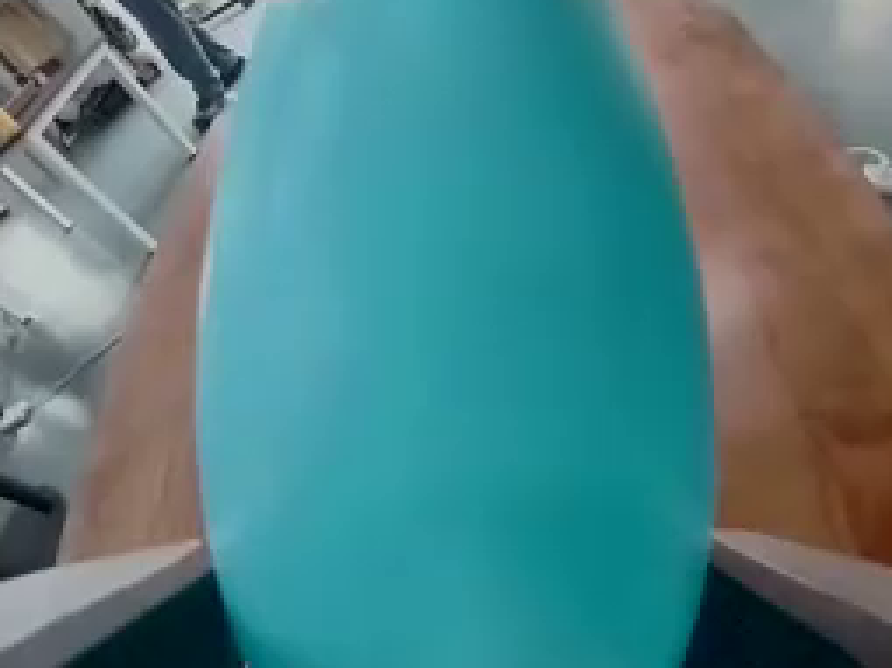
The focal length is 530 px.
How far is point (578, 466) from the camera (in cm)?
7.0
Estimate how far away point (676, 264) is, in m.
0.08
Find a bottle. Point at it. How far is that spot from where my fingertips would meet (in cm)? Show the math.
Where the fingertips would meet: pixel (498, 524), depth ≈ 11.0 cm
Bottle: pixel (449, 330), depth ≈ 6.7 cm
Ahead = object depth - fingertip depth = 6.7 - 11.0 = -4.3 cm
Right of the fingertips ≈ -1.0 cm
Down from the fingertips ≈ -4.7 cm
Straight-line distance = √(ahead² + right² + down²) = √((-4.3)² + (-1.0)² + (-4.7)²) = 6.4 cm
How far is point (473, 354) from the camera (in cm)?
6.8
